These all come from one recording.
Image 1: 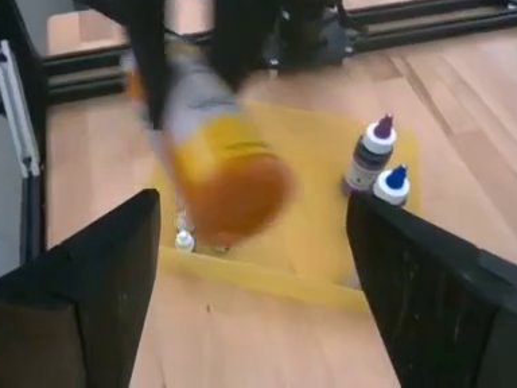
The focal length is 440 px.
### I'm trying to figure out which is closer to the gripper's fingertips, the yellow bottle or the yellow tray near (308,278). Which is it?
the yellow bottle

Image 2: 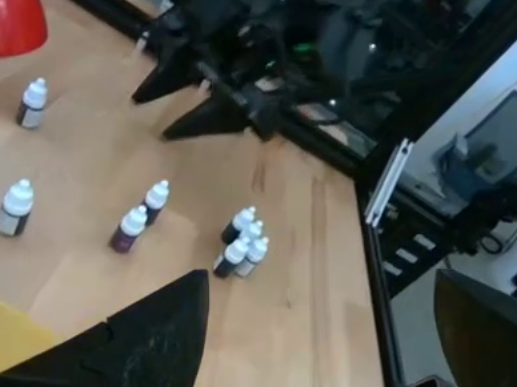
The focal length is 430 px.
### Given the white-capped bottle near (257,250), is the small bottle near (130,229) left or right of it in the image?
left

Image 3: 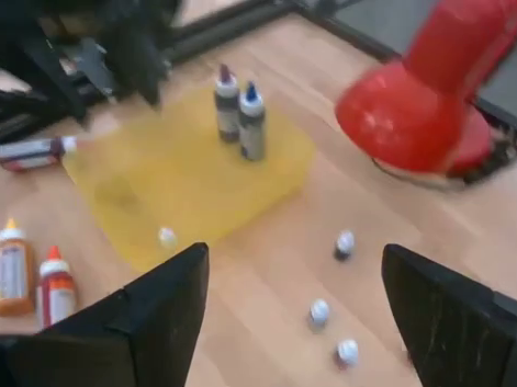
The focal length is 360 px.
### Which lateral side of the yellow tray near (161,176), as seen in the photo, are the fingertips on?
right

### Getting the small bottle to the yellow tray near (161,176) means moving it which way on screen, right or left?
right

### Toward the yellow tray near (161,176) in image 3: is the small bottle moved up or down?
up

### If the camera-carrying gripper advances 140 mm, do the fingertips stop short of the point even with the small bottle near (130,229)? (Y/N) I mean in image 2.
Y

